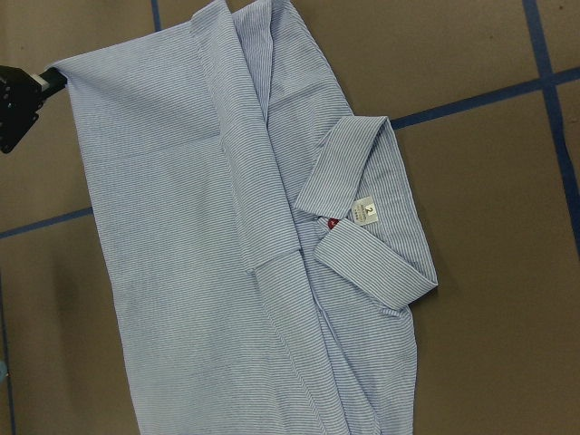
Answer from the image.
### How far does the spot at pixel x=54, y=151 lie from the point of view of this shot?
62.0 cm

### How far does the spot at pixel x=53, y=360 lie from the point of view of this shot?
60.8 cm

### How far does the spot at pixel x=191, y=224 lie from the point of view of this shot?
50.0 cm

### How far does the spot at pixel x=268, y=32 lie from the point of view of this shot?
45.9 cm

### How far does the spot at pixel x=169, y=181 lie from the point of view of this shot?
51.7 cm

### How far does the spot at pixel x=135, y=55 lie from the point of view of this shot?
53.4 cm

### Please tell me the depth of the spot at pixel x=120, y=366 as seen from the camera.
55.0 cm

### Can you measure the spot at pixel x=120, y=366 to the spot at pixel x=54, y=151?
32.7 cm

